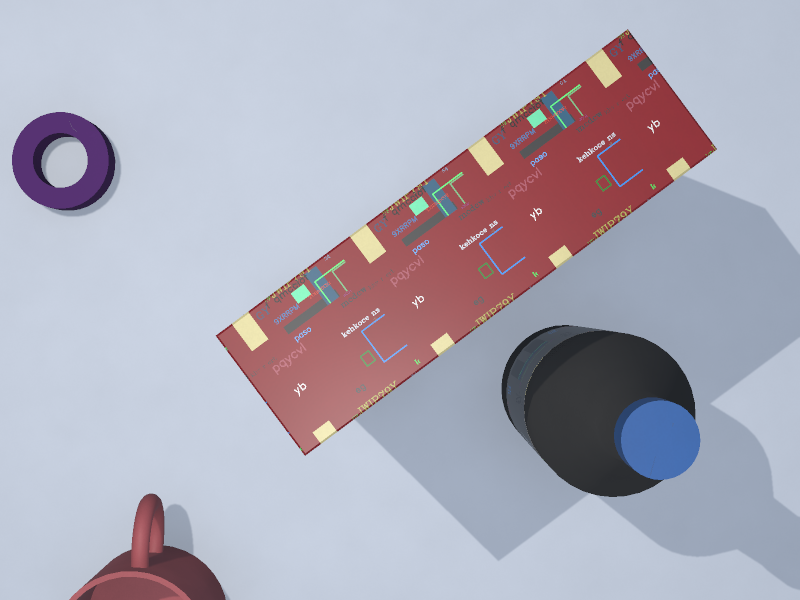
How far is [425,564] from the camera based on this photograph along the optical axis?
82.0cm

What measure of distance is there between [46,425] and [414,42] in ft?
1.040

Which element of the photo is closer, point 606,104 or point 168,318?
point 606,104

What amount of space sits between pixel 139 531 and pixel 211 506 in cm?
7.6

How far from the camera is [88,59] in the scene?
820 mm

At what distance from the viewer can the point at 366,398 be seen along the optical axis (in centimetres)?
53.8

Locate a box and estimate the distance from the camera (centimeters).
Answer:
[466, 242], 53.8 centimeters

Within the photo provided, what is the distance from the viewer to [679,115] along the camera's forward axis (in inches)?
21.19

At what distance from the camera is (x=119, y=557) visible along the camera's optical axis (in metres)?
0.801

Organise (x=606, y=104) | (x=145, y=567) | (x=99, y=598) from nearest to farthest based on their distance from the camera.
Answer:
(x=606, y=104) → (x=145, y=567) → (x=99, y=598)

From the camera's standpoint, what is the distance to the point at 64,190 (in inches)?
31.53

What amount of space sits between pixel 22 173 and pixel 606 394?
393 millimetres

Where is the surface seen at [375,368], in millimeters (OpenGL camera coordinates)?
(-10, -27, -538)

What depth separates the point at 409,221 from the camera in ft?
1.766

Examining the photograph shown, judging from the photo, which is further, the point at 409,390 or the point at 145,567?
the point at 409,390

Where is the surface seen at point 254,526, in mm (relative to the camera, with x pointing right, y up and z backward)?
(-87, -135, -820)

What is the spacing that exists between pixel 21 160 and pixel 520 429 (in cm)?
33.0

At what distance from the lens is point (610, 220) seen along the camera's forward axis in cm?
53.8
